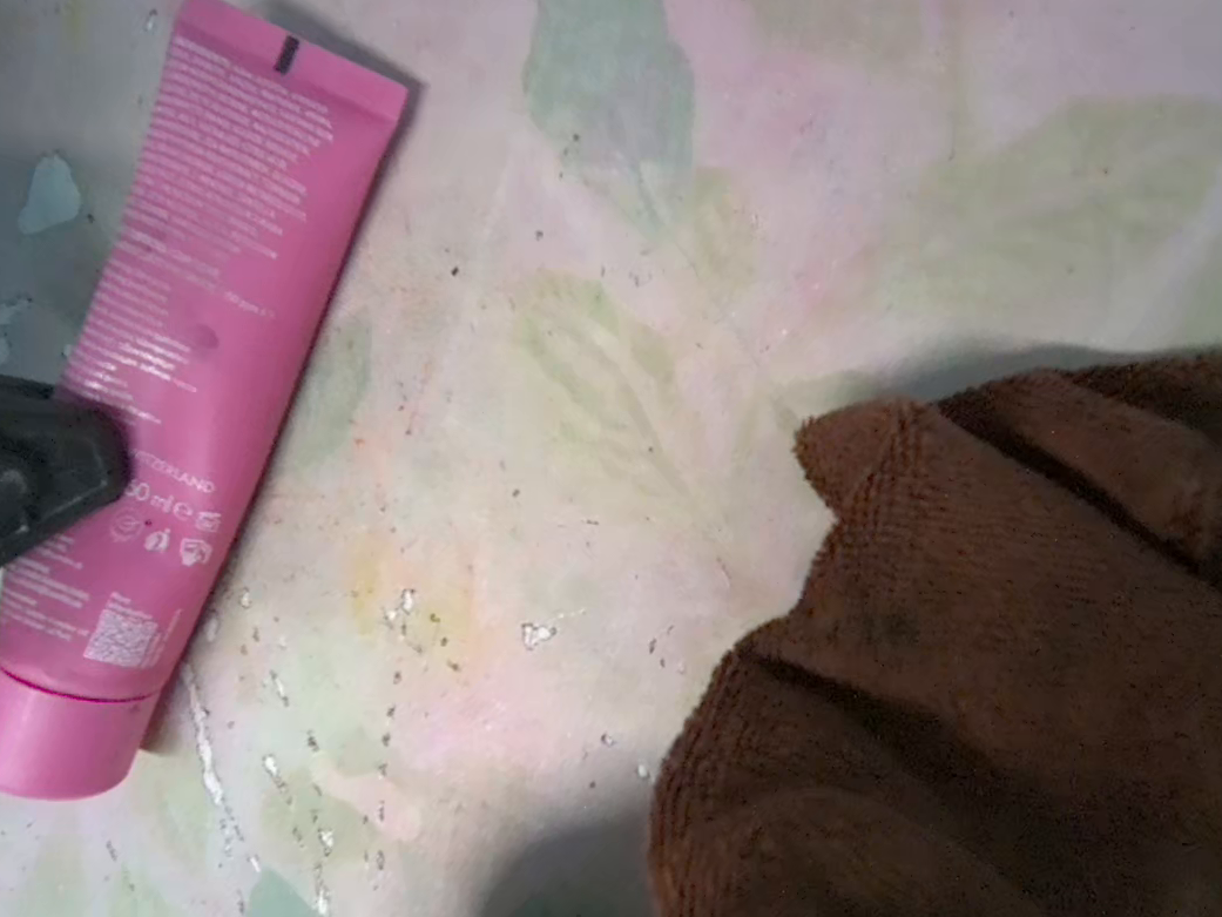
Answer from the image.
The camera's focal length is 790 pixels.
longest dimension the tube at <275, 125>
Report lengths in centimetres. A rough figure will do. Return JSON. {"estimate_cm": 15}
